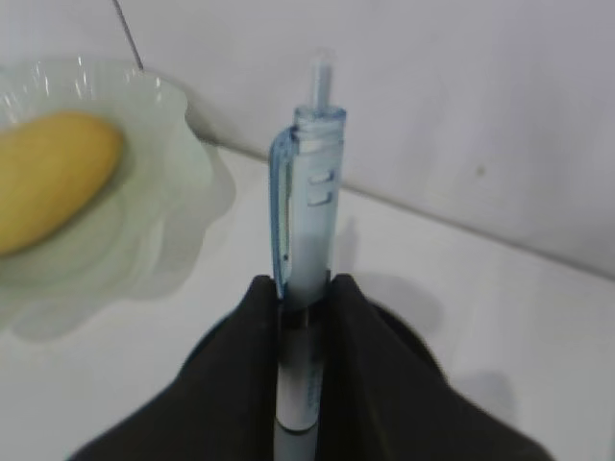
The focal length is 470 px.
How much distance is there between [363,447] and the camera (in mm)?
66

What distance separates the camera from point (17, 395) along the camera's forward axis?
233 millimetres

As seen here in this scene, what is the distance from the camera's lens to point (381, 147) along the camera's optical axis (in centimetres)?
27.6

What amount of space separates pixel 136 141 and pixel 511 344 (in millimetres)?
260

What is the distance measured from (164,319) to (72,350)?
0.048 meters

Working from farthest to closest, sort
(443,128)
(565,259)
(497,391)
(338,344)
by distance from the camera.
1. (565,259)
2. (443,128)
3. (497,391)
4. (338,344)

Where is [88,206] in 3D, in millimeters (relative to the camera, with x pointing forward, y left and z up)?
(299, 139, 4)

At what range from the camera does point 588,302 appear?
0.257 metres

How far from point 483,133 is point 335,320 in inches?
6.80

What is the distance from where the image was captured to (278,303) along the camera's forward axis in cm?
11.0

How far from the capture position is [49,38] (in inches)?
13.54

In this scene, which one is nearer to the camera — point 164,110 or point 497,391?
point 497,391

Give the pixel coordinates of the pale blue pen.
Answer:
(306, 289)

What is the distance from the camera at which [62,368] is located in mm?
240

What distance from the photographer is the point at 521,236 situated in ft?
0.916

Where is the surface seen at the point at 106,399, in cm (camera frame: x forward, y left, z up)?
(23.0, 9.8, -9.0)

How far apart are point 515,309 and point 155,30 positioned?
26.2 centimetres

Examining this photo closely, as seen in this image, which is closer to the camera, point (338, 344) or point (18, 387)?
point (338, 344)
